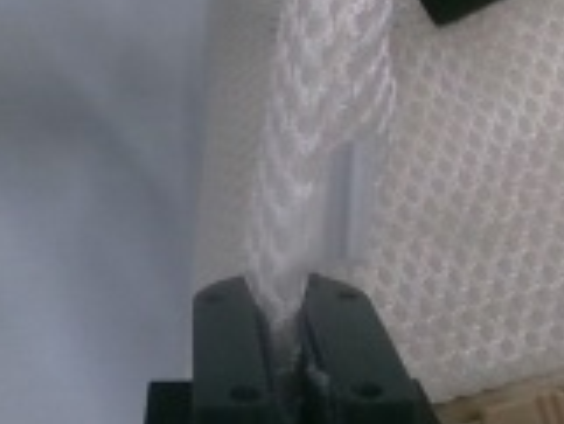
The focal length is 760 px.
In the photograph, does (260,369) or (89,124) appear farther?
(89,124)

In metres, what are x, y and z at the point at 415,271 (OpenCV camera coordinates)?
(0.021, 0.010, 0.126)

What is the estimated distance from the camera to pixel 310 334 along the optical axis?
0.09 metres

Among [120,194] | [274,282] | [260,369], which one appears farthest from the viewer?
[120,194]

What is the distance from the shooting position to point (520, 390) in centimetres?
13.0

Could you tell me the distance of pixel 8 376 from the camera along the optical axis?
0.507 ft

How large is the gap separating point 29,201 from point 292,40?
3.98 inches

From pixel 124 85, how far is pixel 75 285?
0.07m

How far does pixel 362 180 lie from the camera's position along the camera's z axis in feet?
0.38

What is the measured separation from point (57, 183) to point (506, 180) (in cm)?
11.3

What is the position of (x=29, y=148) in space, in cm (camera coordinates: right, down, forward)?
(-6.7, -1.7, 20.1)

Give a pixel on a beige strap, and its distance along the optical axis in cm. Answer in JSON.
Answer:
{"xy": [527, 411], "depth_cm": 12.9}

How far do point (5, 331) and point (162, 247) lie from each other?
43 mm

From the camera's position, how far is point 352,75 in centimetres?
11.1

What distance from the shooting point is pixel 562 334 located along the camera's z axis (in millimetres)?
132

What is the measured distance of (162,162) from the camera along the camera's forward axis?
0.20 meters

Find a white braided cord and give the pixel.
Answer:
(320, 138)

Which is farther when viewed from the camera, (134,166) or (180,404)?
(134,166)

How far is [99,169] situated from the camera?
0.20m
